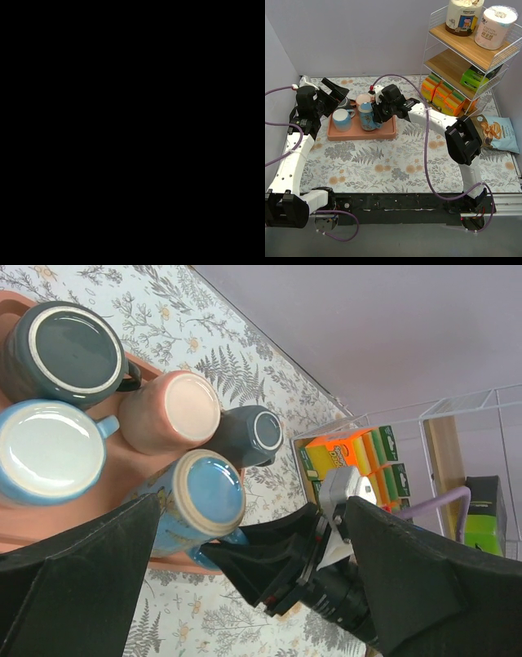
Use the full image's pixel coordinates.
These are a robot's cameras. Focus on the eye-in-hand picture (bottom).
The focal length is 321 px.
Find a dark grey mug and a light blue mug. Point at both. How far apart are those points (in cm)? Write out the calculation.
Dark grey mug: pixel (74, 351), depth ≈ 25.8 cm
Light blue mug: pixel (49, 453), depth ≈ 23.5 cm
Difference across the image ≈ 8.4 cm
Depth difference = 25.8 − 23.5 = 2.3 cm
Total distance = √(difference across the image² + depth difference²) = √(8.4² + 2.3²) = 8.7 cm
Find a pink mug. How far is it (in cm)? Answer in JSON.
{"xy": [175, 412], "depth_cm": 32.3}
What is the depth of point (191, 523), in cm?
26.5
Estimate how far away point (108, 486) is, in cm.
35.6
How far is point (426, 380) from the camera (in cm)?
69.3
